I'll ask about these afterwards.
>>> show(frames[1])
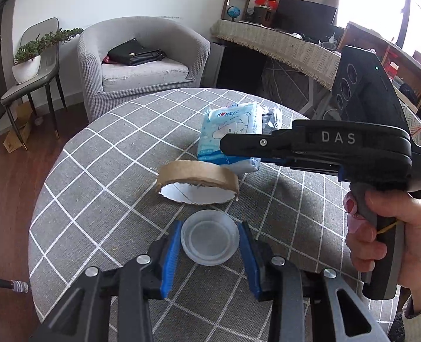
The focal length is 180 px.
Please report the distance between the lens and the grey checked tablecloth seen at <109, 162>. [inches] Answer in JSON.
{"result_in": 6.1}
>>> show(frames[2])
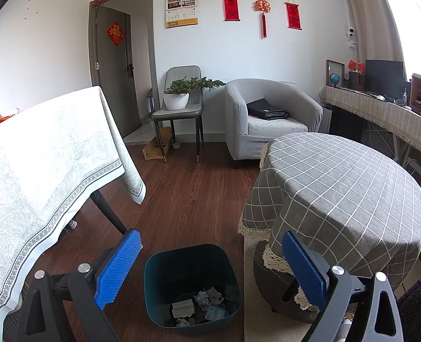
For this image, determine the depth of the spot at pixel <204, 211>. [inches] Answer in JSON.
{"result_in": 39.5}
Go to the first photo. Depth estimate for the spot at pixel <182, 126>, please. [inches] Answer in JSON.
{"result_in": 8.4}
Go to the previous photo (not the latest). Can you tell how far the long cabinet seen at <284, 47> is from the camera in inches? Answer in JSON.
{"result_in": 30.8}
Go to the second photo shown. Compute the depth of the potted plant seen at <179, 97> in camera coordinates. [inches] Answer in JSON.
{"result_in": 54.7}
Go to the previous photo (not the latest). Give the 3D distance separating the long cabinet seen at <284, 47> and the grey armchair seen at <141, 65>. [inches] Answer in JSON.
{"result_in": 31.8}
